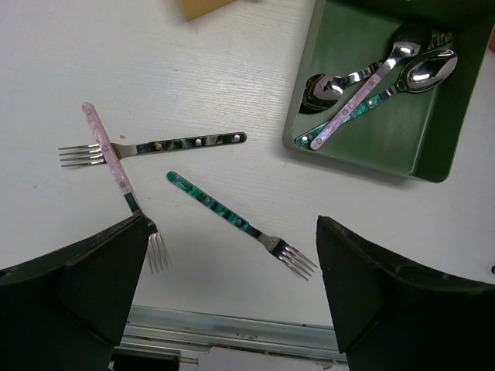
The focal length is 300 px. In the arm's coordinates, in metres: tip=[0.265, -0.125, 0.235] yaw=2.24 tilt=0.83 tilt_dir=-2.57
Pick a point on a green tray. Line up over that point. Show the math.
Green tray: pixel (406, 137)
Going straight down, the gripper lands at: (218, 191)
Gap right in the picture ≈ 0.237 m
Gap up in the picture ≈ 0.070 m
Picture right, in the arm's axes = (cos(yaw), sin(yaw)) = (cos(2.24), sin(2.24)) = (-0.620, 0.784)
Picture up, in the arm's axes = (-sin(yaw), cos(yaw)) = (-0.784, -0.620)
Move = gap right × picture right + gap up × picture up = 0.237 × (-0.620, 0.784) + 0.070 × (-0.784, -0.620) = (-0.202, 0.142) m
Target = tip + move = (0.265, -0.125) + (-0.202, 0.142) = (0.063, 0.017) m
Length of the move = √((-0.202)² + 0.142²) = 0.247 m
Already lined up (within 0.02 m)? 0.247 ≥ 0.02, so no
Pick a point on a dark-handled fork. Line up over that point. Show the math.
Dark-handled fork: pixel (88, 154)
Going straight down, the gripper lands at: (218, 191)
Gap right in the picture ≈ -0.155 m
Gap up in the picture ≈ 0.044 m
Picture right, in the arm's axes = (cos(yaw), sin(yaw)) = (cos(2.24), sin(2.24)) = (-0.620, 0.784)
Picture up, in the arm's axes = (-sin(yaw), cos(yaw)) = (-0.784, -0.620)
Move = gap right × picture right + gap up × picture up = -0.155 × (-0.620, 0.784) + 0.044 × (-0.784, -0.620) = (0.062, -0.149) m
Target = tip + move = (0.265, -0.125) + (0.062, -0.149) = (0.327, -0.274) m
Length of the move = √(0.062² + (-0.149)²) = 0.161 m
Already lined up (within 0.02 m)? 0.161 ≥ 0.02, so no
